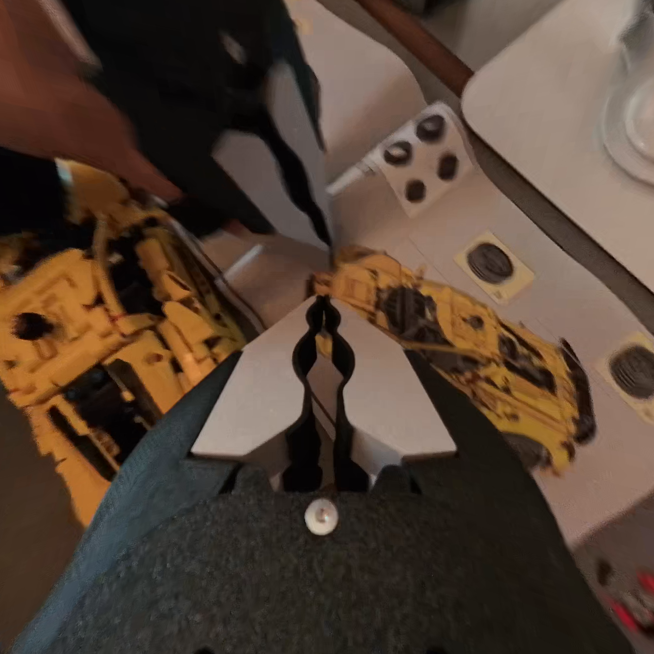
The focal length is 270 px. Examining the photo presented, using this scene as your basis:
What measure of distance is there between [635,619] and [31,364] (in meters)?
0.339

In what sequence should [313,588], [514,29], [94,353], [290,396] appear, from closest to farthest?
[313,588] → [290,396] → [94,353] → [514,29]

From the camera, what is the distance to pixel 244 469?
0.060 m

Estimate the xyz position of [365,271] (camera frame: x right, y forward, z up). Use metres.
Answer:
(0.025, 0.180, 0.036)

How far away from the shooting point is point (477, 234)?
17.2 cm

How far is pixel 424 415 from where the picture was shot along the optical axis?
0.073 metres

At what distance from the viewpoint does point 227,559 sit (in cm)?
4.5

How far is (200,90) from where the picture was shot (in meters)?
0.089

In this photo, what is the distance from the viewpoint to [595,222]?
6.82 inches

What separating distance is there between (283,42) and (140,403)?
174 mm

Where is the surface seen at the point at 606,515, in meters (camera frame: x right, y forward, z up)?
(0.159, 0.156, -0.107)

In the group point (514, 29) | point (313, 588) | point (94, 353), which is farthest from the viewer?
point (514, 29)

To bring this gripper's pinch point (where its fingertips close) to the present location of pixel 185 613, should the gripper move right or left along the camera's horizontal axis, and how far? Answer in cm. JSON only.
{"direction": "left", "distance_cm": 1.9}

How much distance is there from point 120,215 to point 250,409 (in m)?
0.167

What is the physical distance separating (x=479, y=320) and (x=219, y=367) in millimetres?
156

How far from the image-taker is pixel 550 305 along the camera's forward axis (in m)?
0.169

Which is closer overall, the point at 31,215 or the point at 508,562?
the point at 508,562

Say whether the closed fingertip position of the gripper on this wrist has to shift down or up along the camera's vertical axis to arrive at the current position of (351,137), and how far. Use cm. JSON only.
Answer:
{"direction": "up", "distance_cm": 11.3}

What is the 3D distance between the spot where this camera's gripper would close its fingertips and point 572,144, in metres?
0.195

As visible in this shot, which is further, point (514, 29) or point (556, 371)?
point (514, 29)

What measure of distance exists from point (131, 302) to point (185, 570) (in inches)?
6.29

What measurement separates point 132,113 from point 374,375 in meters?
0.106

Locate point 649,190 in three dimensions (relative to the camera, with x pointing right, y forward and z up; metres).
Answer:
(0.202, 0.172, 0.086)

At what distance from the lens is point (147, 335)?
0.464 feet

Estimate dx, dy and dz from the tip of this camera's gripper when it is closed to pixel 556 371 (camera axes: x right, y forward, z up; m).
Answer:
(0.140, 0.014, -0.042)

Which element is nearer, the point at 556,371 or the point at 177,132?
the point at 177,132

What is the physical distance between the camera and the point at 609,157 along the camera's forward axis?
0.177 m
